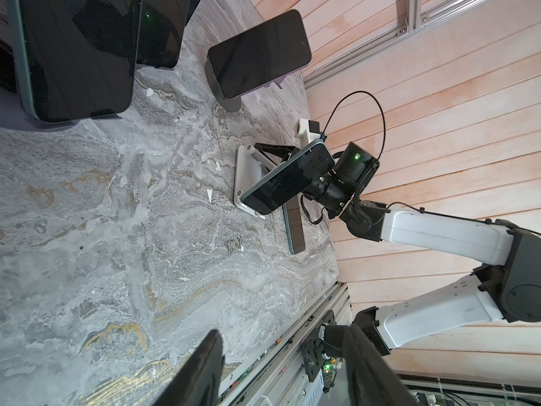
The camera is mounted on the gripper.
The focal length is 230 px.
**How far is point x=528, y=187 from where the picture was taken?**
58.1cm or so.

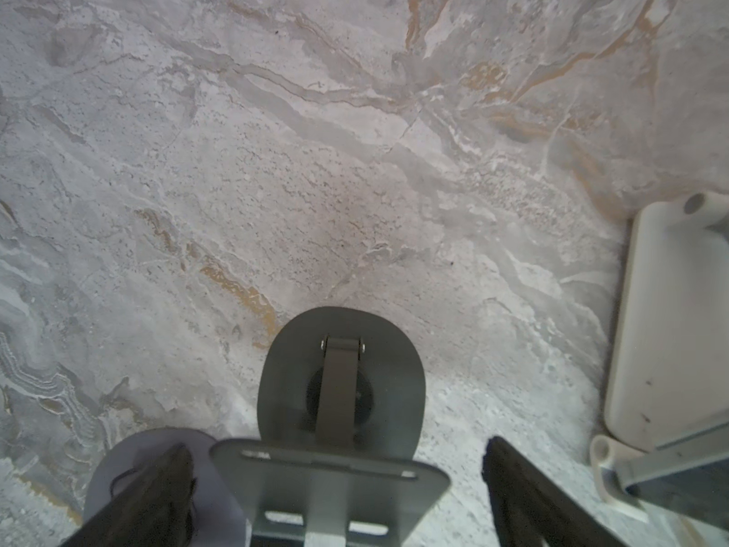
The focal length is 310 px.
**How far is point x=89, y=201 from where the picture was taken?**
17.0cm or so.

